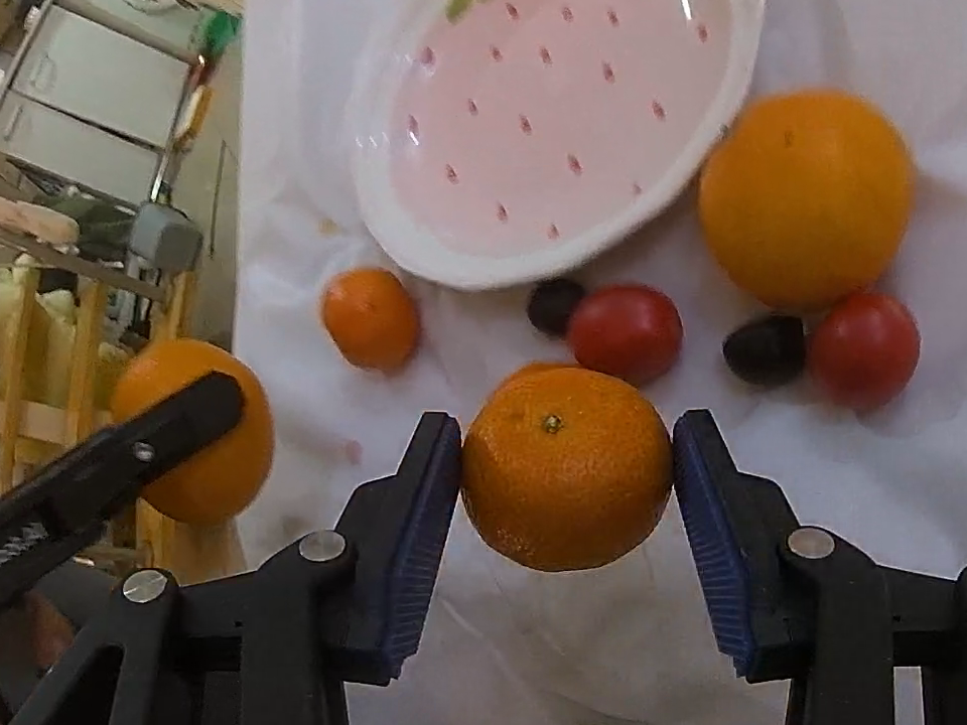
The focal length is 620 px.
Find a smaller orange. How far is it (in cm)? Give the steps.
Position in the image: (370, 316)
Endpoints: (343, 273), (401, 365)
Apparent size = sqrt((401 - 343)^2 + (365 - 273)^2) = 109 px
True size: about 4.5 cm
Distance = focal length * true size / apparent size = 620 * 4.5 / 109 = 25.6 cm
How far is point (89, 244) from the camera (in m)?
1.743
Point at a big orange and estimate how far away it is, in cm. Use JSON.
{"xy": [566, 453], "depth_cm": 10.9}
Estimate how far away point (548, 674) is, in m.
0.166
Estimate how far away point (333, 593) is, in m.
0.071
